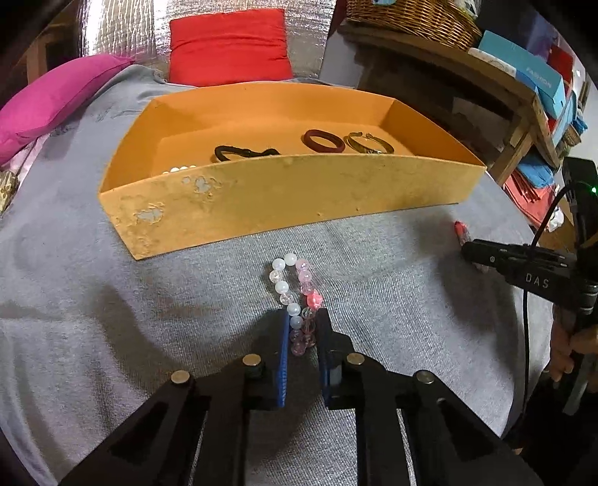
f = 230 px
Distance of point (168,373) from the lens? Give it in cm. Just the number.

9.9

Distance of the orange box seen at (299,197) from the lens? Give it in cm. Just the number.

14.5

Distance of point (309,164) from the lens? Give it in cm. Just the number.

12.5

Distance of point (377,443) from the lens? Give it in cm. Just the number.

4.0

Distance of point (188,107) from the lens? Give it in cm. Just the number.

21.2

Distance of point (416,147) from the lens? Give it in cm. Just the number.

28.4

